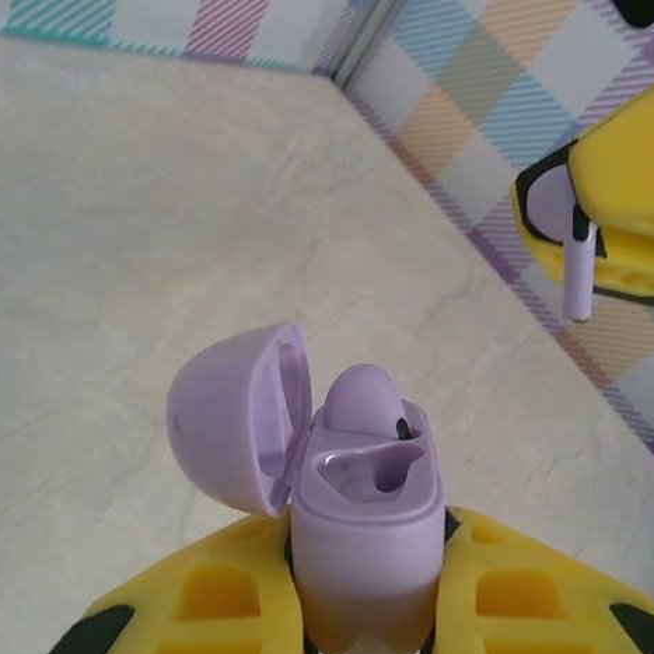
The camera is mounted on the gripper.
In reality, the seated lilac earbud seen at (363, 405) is 12 millimetres wide.
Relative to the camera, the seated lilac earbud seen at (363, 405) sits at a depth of 86 millimetres.
